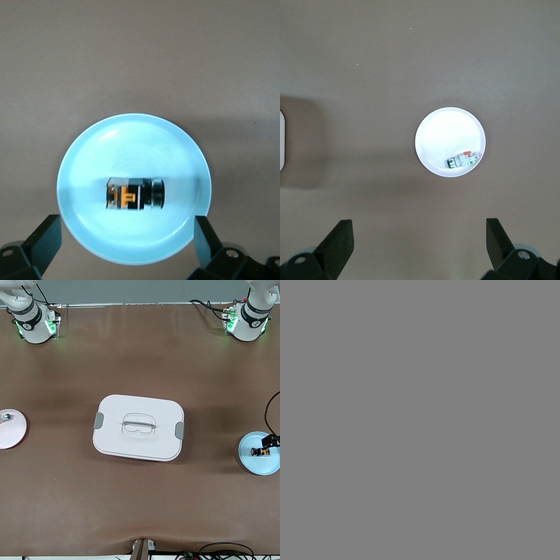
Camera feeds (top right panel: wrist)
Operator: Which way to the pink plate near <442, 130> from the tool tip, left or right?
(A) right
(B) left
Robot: (A) right
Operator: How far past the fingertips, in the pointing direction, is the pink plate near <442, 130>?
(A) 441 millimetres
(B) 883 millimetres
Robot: (A) 441 millimetres
